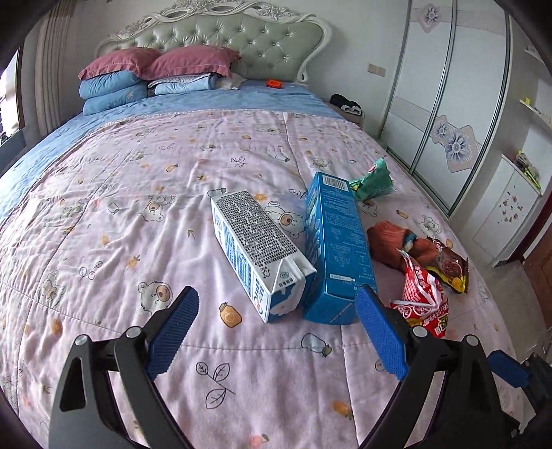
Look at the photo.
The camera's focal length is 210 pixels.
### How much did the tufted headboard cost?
Can't tell from the photo.

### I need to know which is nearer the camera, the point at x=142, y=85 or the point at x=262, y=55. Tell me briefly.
Going with the point at x=142, y=85.

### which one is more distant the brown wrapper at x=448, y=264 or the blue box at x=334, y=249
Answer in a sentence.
My answer is the brown wrapper.

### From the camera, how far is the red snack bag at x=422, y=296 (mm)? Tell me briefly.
Maybe 141mm.

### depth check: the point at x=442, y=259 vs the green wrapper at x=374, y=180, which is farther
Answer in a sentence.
The more distant is the green wrapper at x=374, y=180.

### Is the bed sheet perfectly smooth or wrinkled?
The bed sheet is wrinkled.

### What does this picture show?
A gripper reaches over a bed with a patterned sheet, where two boxes, some shiny wrappers and a reddish-brown plush-looking item are lying, with pillows and a wardrobe in the background.

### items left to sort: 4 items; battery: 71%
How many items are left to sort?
There are 4 items left to sort.

